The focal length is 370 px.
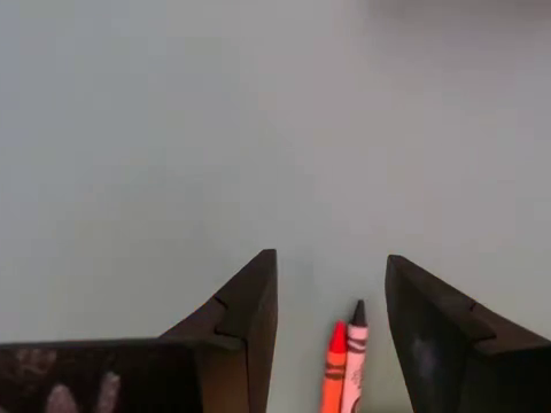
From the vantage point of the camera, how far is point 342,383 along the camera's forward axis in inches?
6.31

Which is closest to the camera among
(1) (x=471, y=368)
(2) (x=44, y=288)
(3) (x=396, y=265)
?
(1) (x=471, y=368)

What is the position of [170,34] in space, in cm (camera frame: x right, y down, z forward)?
(-4.5, -7.4, 16.4)

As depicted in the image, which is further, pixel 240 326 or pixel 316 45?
pixel 316 45

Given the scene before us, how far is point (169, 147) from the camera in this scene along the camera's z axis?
163mm

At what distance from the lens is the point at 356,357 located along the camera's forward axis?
158 mm

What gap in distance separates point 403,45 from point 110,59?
0.130 meters

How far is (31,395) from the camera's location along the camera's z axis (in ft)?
0.130

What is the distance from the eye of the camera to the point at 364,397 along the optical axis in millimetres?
164

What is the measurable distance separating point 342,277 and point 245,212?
0.170 ft

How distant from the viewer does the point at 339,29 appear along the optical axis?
6.61 inches

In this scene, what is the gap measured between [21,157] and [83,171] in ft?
0.082

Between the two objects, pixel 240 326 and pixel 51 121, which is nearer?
pixel 240 326

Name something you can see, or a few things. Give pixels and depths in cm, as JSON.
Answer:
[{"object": "orange crayon", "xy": [336, 366], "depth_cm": 15.8}, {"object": "pale crayon", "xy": [356, 343], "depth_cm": 15.8}]

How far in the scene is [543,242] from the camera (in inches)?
6.69

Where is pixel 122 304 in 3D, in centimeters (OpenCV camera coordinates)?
(-6.4, 4.1, 16.0)

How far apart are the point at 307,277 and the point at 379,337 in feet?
0.142

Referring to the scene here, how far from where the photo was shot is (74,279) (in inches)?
6.27
